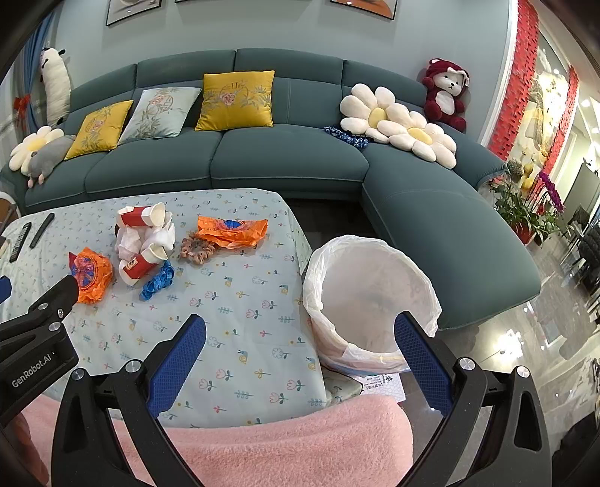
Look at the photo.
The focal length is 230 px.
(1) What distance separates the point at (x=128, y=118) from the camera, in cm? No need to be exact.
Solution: 98 cm
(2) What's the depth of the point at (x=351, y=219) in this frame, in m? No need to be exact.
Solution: 1.30 m
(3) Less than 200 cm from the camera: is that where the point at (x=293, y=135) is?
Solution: Yes
